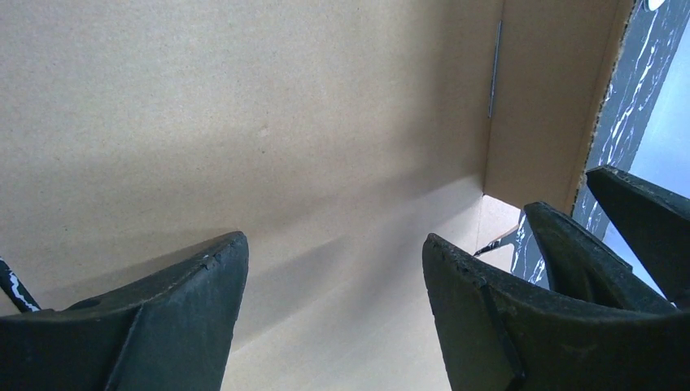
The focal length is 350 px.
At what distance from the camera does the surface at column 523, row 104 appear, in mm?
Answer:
Approximately 217 millimeters.
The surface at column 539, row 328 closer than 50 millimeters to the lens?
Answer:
No.
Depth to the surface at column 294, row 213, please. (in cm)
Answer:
Approximately 16.3 centimeters.
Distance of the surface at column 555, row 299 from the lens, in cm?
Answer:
Approximately 8.1 centimeters.
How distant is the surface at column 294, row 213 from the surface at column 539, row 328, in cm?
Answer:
Approximately 11.6 centimeters.
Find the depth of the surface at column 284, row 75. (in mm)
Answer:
Approximately 137 millimeters.
